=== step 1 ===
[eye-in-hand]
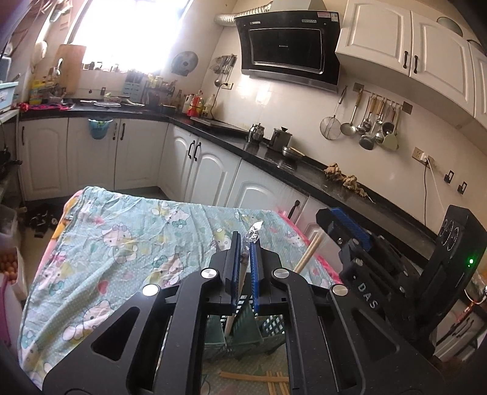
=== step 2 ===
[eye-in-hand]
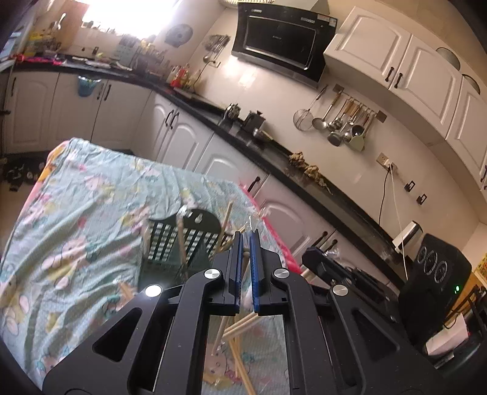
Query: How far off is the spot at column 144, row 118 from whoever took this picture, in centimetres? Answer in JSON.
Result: {"estimate_cm": 130.4}
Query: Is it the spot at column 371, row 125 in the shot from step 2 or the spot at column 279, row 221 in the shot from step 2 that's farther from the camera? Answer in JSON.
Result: {"estimate": "spot at column 371, row 125 in the shot from step 2"}
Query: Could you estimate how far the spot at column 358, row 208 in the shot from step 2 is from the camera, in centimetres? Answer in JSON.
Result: {"estimate_cm": 110.5}
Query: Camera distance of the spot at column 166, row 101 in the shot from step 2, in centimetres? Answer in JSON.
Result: {"estimate_cm": 116.0}
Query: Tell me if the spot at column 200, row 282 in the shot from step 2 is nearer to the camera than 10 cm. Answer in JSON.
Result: {"estimate": true}
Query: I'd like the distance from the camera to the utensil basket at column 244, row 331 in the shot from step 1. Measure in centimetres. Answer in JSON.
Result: {"estimate_cm": 20.3}
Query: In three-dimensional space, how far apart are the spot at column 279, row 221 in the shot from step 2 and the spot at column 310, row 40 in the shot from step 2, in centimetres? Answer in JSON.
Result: {"estimate_cm": 120.6}
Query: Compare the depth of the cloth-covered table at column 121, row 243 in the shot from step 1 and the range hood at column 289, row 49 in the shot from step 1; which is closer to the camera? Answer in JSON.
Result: {"estimate": "cloth-covered table"}
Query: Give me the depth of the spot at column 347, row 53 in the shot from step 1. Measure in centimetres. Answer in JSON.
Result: {"estimate_cm": 69.2}
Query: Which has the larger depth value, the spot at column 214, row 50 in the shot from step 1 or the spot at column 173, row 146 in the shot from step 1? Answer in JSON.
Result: {"estimate": "spot at column 214, row 50 in the shot from step 1"}
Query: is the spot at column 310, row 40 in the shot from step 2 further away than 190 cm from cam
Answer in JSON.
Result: {"estimate": false}
